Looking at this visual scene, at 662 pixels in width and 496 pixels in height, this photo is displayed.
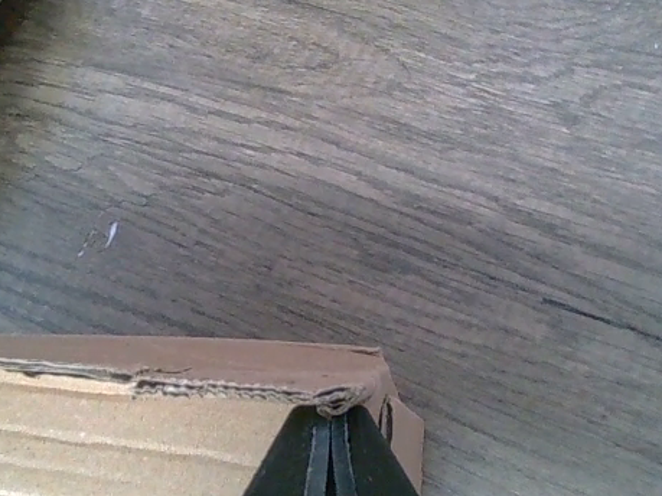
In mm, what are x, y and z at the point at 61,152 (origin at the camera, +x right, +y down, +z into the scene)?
(-136, -49, 279)

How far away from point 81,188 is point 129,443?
0.17 meters

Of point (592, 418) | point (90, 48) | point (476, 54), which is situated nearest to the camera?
point (592, 418)

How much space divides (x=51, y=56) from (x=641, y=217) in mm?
299

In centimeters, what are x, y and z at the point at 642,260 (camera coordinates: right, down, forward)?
(11.5, 0.4, 20.8)

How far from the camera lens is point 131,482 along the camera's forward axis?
0.449ft

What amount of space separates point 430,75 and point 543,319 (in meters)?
0.12

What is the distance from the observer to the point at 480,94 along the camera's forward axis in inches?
9.47

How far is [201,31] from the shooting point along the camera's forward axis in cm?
28.3

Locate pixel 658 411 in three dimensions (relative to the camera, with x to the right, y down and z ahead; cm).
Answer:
(11.1, 5.6, 19.3)

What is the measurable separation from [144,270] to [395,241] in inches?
4.41

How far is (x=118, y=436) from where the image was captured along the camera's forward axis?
140 mm

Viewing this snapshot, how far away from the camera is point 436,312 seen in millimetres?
218

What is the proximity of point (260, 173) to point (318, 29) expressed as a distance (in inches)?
3.07

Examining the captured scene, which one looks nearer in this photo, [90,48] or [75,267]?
[75,267]

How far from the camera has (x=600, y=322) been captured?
0.673ft

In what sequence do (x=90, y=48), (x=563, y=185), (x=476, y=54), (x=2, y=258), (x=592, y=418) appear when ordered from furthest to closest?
(x=90, y=48), (x=2, y=258), (x=476, y=54), (x=563, y=185), (x=592, y=418)

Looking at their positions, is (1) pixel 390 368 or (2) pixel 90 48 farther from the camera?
(2) pixel 90 48

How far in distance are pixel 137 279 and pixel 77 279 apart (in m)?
0.03

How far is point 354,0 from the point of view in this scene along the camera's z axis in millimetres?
269

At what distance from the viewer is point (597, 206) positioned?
21.7 cm

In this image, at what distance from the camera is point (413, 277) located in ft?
0.73

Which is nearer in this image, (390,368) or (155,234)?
(390,368)
